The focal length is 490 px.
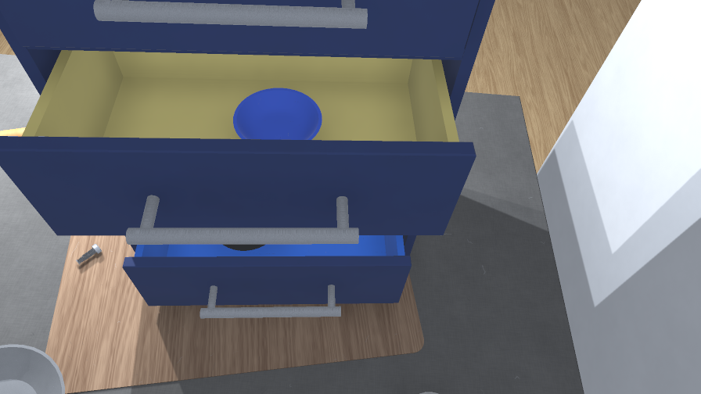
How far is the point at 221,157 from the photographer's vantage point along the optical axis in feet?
1.006

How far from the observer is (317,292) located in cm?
56.9

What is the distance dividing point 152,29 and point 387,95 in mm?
232

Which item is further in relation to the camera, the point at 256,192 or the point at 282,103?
the point at 282,103

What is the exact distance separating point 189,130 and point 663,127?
585mm

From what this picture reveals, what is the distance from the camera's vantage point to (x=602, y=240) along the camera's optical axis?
76.6 cm

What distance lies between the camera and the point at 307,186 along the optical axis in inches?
13.18

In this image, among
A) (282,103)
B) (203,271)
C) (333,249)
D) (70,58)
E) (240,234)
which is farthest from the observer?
(333,249)

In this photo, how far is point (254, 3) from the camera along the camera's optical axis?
0.307 metres

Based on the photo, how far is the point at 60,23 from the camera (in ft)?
1.029

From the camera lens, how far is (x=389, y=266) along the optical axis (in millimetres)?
523

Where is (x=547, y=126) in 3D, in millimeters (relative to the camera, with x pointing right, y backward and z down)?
(670, -1679, -241)

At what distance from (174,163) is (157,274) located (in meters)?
0.248

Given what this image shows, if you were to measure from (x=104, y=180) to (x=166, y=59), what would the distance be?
0.183 m

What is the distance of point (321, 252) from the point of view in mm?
635

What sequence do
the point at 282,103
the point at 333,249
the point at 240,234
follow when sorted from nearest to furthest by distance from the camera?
the point at 240,234
the point at 282,103
the point at 333,249

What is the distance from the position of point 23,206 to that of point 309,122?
466 mm

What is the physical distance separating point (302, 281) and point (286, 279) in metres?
0.018

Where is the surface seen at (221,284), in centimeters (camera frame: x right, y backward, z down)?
(-14.1, -54.1, 9.6)

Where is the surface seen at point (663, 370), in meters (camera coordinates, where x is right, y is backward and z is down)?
(0.384, -0.605, 0.213)

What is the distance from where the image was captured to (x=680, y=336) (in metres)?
0.580

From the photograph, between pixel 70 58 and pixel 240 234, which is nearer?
pixel 240 234

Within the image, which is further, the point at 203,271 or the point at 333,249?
the point at 333,249
